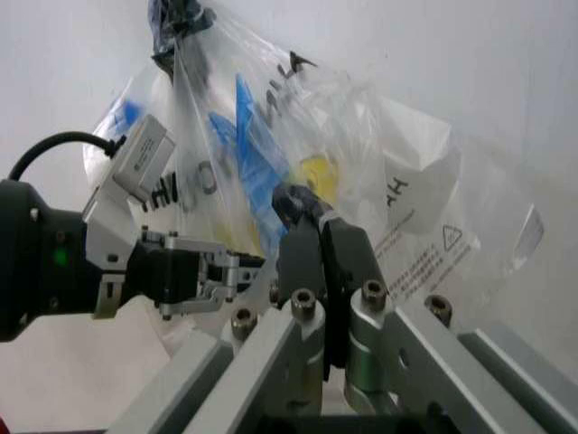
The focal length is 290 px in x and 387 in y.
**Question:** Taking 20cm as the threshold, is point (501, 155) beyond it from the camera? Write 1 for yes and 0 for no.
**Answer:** 1

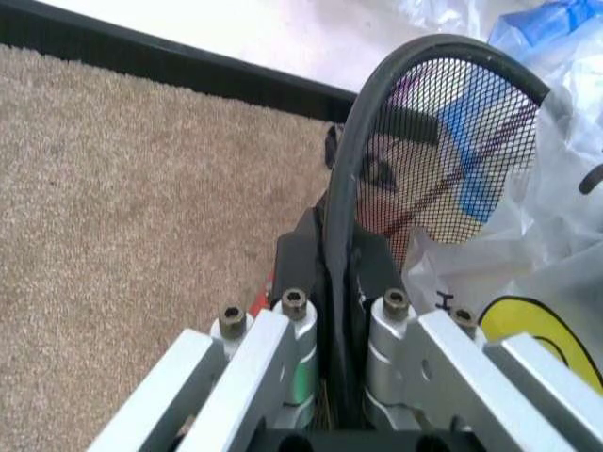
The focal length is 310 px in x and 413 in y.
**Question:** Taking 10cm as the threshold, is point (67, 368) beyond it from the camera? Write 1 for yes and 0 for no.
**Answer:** 1

